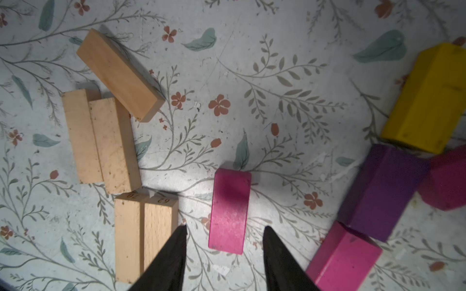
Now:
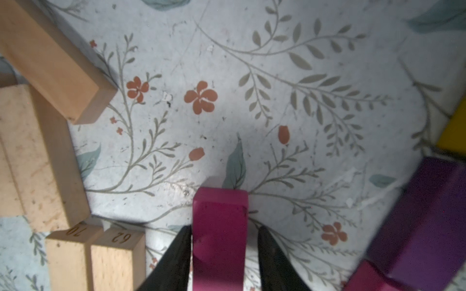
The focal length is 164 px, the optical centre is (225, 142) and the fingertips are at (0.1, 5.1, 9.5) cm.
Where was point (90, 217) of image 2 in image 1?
[141, 187]
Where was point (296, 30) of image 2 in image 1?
[281, 61]
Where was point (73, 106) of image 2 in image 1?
[140, 110]
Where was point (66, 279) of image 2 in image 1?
[126, 228]
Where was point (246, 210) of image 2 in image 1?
[249, 182]
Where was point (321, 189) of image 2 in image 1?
[302, 167]
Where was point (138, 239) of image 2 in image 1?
[174, 202]
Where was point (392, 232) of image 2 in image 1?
[352, 197]
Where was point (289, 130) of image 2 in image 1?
[278, 126]
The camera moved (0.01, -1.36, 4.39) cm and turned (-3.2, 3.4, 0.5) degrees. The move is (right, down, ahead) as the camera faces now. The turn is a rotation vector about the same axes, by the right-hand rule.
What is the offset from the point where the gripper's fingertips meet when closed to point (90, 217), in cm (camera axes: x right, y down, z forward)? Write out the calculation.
Same point in image 1: (141, 187)
Lens distortion: small
With the camera's turn undone = (141, 187) rotated by (3.2, -3.4, -0.5) degrees = (130, 179)
Disparity in x = 130 - 90 = 40 px
Pixels from centre = 130 - 225 = -95 px
Depth = (focal length * move right - pixels from centre * move ahead) / disparity = (164 * 0.01 - (-95) * 4.39) / 40 = (1.64 - (-417.05)) / 40 = 418.69 / 40 = 10.5 cm
Right of the camera: about -8.7 cm
Down from the camera: about 4.5 cm
From the fingertips = (right, down, depth) - fingertips = (-8.7, 4.5, 10.5) - (0.1, 5.1, 9.5) = (-8.8, -0.6, 1.0) cm
Between the fingers? no
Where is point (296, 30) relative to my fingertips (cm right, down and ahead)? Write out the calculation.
Same point in image 1: (281, 61)
Lens distortion: small
With the camera's turn undone = (281, 61) rotated by (3.2, -3.4, -0.5) degrees = (271, 50)
Disparity in x = 271 - 296 = -25 px
Pixels from centre = 271 - 225 = 46 px
Depth = (focal length * move right - pixels from centre * move ahead) / disparity = (164 * 0.01 - 46 * 4.39) / (-25) = (1.64 - 201.94) / (-25) = -200.3 / (-25) = 8.0 cm
Right of the camera: about 3.5 cm
Down from the camera: about -5.1 cm
From the fingertips = (right, down, depth) - fingertips = (3.5, -5.1, 8.0) - (0.1, 5.1, 9.5) = (3.4, -10.2, -1.5) cm
Between the fingers? no
